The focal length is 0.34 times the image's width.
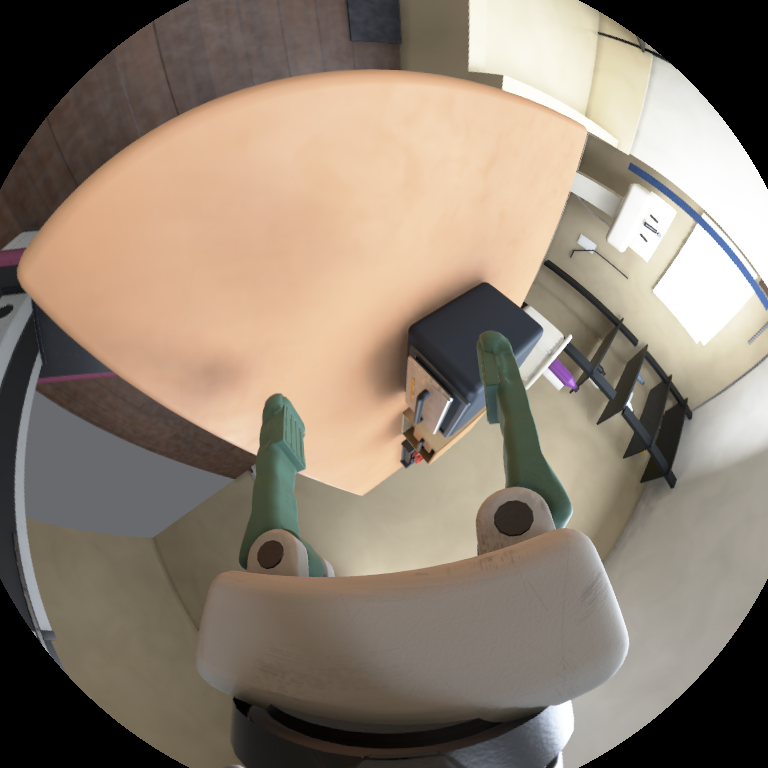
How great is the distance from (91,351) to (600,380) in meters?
2.405

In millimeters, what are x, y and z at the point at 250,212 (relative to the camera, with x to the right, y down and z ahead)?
(-56, -72, 82)

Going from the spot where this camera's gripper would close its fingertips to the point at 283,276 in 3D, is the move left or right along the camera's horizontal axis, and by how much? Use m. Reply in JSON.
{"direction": "left", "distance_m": 0.051}

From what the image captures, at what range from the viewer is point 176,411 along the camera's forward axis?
12.8 cm

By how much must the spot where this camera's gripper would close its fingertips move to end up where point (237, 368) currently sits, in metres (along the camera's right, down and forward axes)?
(-0.090, -0.010, 0.006)

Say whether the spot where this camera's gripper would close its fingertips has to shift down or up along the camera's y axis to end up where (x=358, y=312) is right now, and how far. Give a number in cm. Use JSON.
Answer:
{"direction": "up", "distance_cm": 5.1}

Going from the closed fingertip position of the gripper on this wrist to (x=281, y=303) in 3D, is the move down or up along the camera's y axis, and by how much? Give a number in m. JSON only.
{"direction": "up", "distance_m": 0.045}

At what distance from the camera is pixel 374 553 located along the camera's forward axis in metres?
1.540

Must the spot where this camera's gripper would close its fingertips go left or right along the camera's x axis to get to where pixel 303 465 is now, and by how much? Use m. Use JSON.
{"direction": "left", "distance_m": 0.037}

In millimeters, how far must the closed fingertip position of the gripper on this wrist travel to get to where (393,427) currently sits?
340

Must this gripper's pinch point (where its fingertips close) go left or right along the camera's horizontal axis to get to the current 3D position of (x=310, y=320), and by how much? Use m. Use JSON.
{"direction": "left", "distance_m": 0.046}

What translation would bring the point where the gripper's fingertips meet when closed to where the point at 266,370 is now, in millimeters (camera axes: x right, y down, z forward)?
(-78, -10, 25)

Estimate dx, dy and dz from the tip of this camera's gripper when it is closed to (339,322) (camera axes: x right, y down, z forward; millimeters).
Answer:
(-30, -43, 38)

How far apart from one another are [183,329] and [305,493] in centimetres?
192.0

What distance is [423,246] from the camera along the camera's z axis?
6.53 inches

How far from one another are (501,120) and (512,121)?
0.051 ft

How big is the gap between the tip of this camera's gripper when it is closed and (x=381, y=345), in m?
0.103

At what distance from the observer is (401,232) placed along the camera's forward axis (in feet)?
0.473

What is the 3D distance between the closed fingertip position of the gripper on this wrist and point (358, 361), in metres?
0.097

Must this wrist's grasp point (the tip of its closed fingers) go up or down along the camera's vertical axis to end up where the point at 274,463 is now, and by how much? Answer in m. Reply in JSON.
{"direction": "down", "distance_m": 0.032}
